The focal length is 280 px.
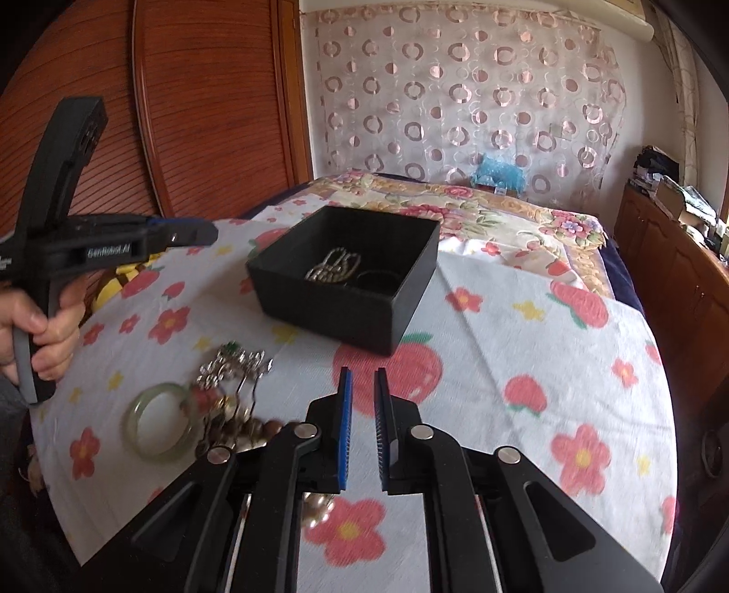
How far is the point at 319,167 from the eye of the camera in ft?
7.166

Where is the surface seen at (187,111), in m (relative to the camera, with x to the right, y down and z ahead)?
(-0.608, -0.678, 0.648)

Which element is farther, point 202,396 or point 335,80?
point 335,80

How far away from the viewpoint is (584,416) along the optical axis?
145 millimetres

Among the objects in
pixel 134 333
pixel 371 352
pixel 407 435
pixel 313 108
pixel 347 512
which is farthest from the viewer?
pixel 313 108

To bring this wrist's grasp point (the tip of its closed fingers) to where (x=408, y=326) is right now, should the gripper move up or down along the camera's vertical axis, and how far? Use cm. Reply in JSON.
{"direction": "up", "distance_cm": 2.1}

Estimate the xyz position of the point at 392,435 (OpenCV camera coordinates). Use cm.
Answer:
(0.8, 3.8, 7.6)

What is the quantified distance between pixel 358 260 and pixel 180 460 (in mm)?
250

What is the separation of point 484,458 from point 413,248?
22.7 centimetres

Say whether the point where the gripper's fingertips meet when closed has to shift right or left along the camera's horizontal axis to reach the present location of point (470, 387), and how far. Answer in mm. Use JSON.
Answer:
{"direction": "right", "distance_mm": 73}

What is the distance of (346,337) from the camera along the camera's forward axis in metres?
0.209

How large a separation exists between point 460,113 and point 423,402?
2.002m

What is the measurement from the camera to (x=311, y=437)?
7.6 centimetres

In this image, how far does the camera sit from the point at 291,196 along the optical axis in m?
1.133

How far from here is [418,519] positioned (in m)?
0.117

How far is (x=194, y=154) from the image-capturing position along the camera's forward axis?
2.489 ft

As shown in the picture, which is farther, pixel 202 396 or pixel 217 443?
pixel 202 396

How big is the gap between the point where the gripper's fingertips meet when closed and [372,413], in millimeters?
53

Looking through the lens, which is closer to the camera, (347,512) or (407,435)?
(407,435)

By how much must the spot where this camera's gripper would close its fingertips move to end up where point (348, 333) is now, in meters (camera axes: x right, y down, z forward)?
(-0.012, -0.017, 0.075)

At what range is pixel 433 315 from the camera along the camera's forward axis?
23.6cm

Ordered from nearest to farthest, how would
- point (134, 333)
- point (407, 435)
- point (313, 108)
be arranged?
point (407, 435) < point (134, 333) < point (313, 108)

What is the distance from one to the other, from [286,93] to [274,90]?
0.076 m

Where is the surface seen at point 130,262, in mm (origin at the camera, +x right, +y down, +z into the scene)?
(-123, -24, 109)

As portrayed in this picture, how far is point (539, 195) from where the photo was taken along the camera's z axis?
61.64 inches

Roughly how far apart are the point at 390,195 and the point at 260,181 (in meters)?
0.600

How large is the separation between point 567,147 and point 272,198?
185.4 centimetres
